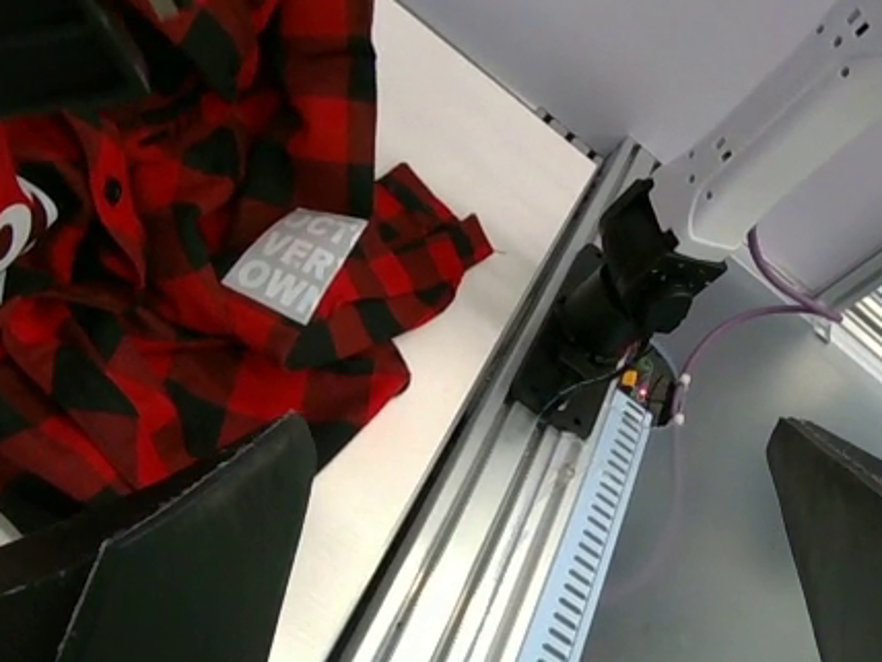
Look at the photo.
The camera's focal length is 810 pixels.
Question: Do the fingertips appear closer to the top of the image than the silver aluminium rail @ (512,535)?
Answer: yes

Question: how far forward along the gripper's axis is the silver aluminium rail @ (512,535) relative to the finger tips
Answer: roughly 15.8 cm

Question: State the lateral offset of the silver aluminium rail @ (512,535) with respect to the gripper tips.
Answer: 2.6 cm to the left

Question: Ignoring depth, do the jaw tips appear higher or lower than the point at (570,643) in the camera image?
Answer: higher

